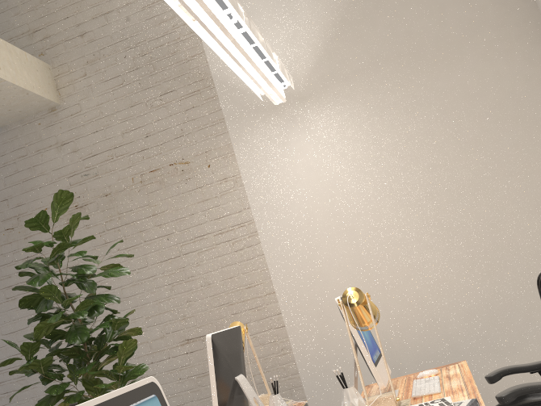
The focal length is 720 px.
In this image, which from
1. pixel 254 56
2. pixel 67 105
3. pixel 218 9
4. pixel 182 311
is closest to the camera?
pixel 218 9

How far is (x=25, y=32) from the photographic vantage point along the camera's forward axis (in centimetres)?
498

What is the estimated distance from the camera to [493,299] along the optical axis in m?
4.17

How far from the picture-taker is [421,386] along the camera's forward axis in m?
3.14

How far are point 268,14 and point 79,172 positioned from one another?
5.36ft

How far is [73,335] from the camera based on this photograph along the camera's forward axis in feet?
7.06

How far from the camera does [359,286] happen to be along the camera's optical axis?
14.2 feet

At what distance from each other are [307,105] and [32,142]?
1.92 meters

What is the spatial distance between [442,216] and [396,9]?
1301 mm

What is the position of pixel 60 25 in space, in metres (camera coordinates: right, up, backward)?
(-1.45, 1.23, -4.92)

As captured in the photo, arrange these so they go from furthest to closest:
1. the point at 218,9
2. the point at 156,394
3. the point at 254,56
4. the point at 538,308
the point at 538,308 > the point at 254,56 > the point at 218,9 > the point at 156,394

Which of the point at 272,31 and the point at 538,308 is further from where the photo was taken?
the point at 272,31

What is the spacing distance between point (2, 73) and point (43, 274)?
2412 mm

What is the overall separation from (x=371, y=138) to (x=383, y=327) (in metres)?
1.14

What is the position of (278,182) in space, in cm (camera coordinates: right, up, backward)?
(5, 13, -450)

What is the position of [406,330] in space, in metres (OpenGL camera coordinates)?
(0.80, -0.75, -4.26)

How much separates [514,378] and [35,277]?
296 cm

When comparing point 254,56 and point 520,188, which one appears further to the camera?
point 520,188

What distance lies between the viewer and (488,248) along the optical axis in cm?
421

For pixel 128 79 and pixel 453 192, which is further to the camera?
pixel 128 79

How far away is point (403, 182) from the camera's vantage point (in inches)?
171

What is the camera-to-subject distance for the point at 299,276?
4.42 meters

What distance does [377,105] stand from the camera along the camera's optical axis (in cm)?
441
